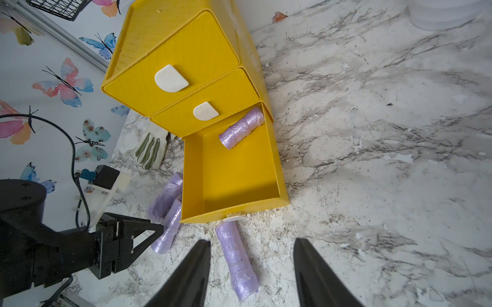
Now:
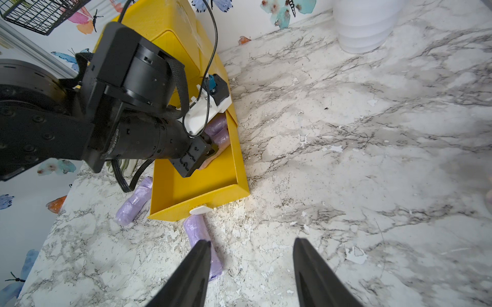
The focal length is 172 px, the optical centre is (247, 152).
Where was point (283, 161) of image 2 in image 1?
[331, 168]
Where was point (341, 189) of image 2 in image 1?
[410, 211]
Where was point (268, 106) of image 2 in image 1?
[310, 98]
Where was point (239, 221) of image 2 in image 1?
[277, 234]
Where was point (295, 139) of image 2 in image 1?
[346, 142]
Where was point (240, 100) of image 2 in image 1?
[275, 90]
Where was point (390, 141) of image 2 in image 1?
[488, 154]
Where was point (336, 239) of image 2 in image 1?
[402, 274]
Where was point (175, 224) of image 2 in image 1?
[206, 226]
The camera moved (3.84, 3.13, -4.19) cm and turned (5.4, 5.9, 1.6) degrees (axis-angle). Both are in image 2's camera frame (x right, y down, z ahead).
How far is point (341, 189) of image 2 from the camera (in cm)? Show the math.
Match in image 1: (410, 211)
Lens distortion: small
Without the rotation = (410, 211) rotated by (-5.4, -5.9, -1.6) degrees = (386, 220)
Shift in x = 386 - 341 = 45 px
Pixels from centre = 386 - 247 = 139 px
Depth = (focal length * move right - pixels from centre * move ahead) / shift = (172 * 3.84 - 139 * (-4.19)) / 45 = (660.48 - (-582.41)) / 45 = 1242.89 / 45 = 27.6 cm
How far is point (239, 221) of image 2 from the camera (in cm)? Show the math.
Match in image 1: (277, 234)
Lens distortion: small, but non-square pixels can throw off triangulation
Depth by eye: about 31.6 cm
